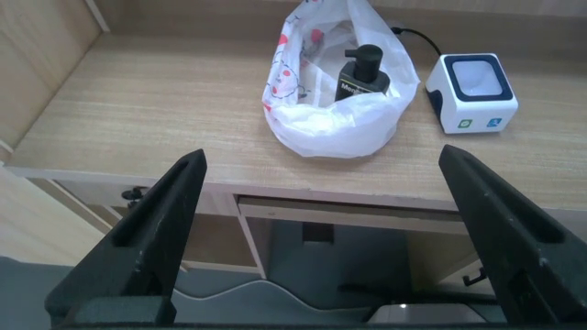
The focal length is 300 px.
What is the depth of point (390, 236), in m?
1.108
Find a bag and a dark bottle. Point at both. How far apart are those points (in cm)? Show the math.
Bag: at (343, 128), depth: about 37.8 cm
Dark bottle: at (361, 78), depth: about 38.0 cm
Difference in the image plane: about 6.8 cm
Depth difference = 38.0 - 37.8 = 0.2 cm
Straight-line distance = sqrt(difference in the image plane^2 + depth difference^2) = sqrt(6.8^2 + 0.2^2) = 6.8 cm
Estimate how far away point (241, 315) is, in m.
0.955
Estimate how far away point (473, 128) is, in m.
0.455
